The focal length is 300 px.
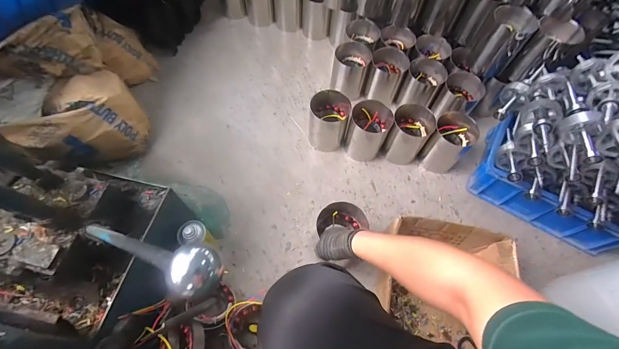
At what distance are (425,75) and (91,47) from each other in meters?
1.024

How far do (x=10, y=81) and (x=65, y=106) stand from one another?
0.125 meters

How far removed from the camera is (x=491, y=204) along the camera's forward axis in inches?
36.65

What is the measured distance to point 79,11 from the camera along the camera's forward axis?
86.6cm

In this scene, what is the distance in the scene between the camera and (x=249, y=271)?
807 mm

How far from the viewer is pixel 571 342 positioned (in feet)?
0.769

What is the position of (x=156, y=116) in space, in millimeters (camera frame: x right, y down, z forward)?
(-515, -196, 1013)

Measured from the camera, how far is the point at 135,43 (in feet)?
3.420

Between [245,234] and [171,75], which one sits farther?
[171,75]

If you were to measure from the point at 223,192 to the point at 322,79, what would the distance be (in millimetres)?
584

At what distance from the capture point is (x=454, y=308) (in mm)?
392

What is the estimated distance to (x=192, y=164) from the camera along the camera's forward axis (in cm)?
93.7

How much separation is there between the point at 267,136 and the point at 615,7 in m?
1.248

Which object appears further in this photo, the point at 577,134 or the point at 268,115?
the point at 268,115

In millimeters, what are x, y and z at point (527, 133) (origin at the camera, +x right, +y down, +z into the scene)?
(519, -98, 719)

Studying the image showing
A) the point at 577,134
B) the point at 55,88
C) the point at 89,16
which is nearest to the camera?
the point at 577,134

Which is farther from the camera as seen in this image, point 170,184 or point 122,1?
point 122,1

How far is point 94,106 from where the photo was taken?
0.803m

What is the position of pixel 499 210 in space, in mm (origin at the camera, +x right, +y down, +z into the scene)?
(581, 108, 921)

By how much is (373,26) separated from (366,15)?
0.200ft

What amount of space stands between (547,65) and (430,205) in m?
0.532

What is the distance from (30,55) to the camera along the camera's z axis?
742 mm

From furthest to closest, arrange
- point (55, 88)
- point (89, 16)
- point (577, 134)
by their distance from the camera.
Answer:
point (89, 16) → point (55, 88) → point (577, 134)
